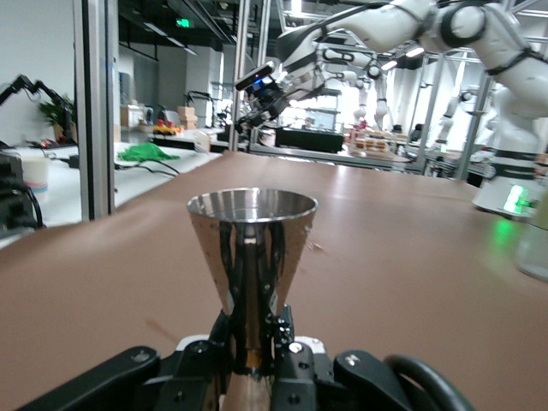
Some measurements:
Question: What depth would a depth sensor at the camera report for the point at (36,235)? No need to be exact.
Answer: Roughly 19 in.

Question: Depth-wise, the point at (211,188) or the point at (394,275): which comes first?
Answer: The point at (394,275).

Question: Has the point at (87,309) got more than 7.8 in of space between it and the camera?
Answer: Yes.

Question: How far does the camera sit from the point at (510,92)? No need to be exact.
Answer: Roughly 34 in.

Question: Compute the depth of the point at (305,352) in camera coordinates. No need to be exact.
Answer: Roughly 5 in.

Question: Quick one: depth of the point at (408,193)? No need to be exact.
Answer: Roughly 46 in.

